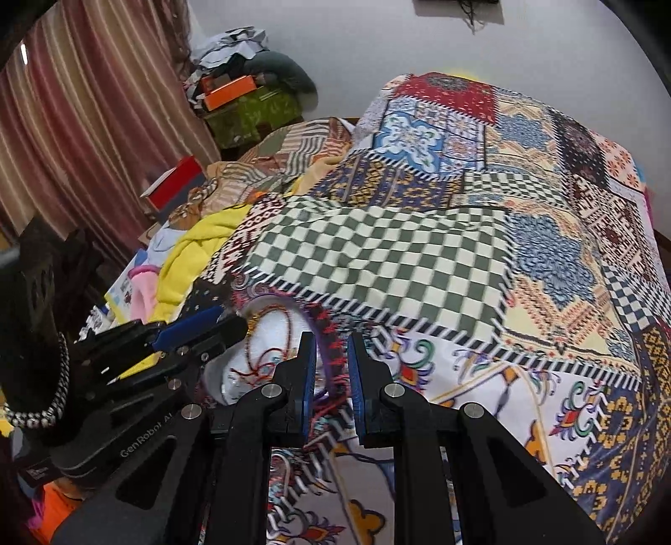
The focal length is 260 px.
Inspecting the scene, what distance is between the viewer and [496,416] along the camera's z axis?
123 millimetres

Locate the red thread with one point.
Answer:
(255, 370)

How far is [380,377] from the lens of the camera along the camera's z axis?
85 millimetres

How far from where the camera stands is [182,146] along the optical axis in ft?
4.303

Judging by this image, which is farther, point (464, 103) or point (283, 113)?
point (283, 113)

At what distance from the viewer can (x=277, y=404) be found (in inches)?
2.86

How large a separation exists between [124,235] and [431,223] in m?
1.679

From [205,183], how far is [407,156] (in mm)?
759

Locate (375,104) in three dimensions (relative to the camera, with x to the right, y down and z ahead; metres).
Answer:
(0.112, -0.395, 0.491)

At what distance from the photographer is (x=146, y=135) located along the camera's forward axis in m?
1.125

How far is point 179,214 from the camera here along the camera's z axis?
709mm

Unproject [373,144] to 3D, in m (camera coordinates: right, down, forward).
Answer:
(0.083, -0.238, 0.416)

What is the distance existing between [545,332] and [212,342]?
0.747 feet

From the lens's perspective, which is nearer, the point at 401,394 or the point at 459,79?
the point at 401,394

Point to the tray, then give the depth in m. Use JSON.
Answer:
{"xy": [269, 331], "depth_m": 0.202}

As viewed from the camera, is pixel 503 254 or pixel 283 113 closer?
pixel 503 254

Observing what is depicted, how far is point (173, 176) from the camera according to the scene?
2.902ft

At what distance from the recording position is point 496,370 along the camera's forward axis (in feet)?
0.442

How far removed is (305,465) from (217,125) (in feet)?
5.495
